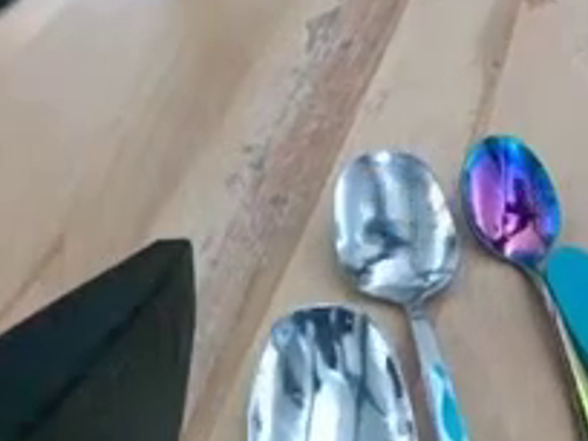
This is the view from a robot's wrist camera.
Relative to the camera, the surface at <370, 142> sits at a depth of 0.330 m.
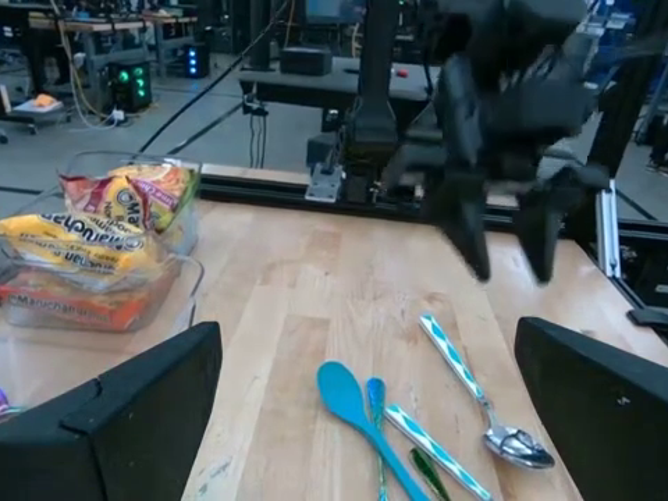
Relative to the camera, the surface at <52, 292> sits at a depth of 0.408 m.
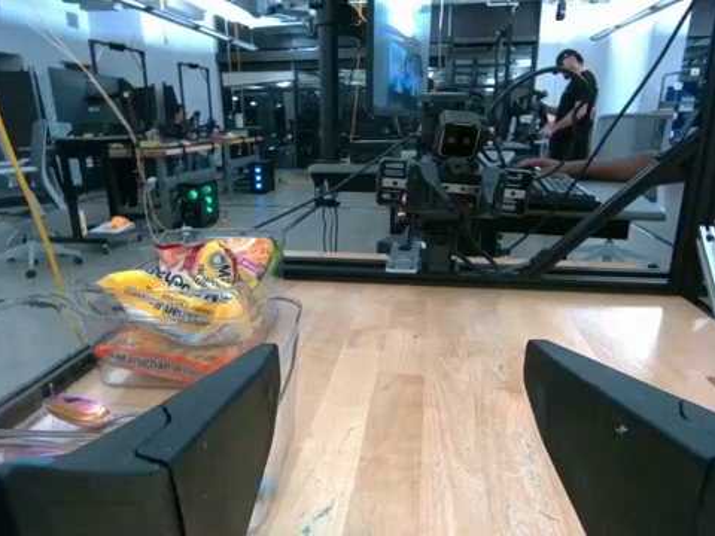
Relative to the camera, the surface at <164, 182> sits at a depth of 4.471 m.
